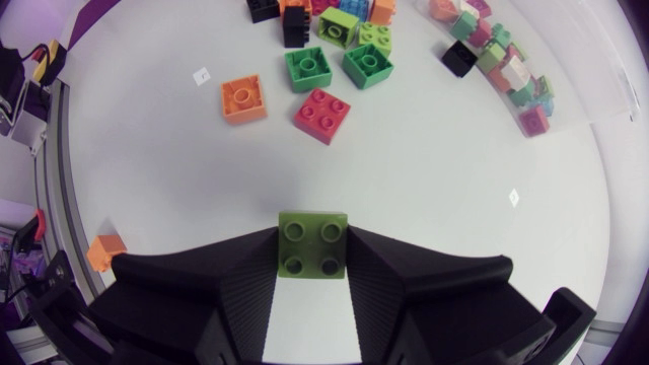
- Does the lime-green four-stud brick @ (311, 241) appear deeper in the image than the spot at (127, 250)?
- no
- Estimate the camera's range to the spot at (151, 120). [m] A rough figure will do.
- 0.18m
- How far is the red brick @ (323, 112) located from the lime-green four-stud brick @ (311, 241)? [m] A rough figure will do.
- 0.10m
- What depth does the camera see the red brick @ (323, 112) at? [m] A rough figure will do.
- 0.17m
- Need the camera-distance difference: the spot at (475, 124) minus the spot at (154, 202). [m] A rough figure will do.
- 0.03m
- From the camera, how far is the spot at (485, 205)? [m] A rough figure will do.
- 0.18m
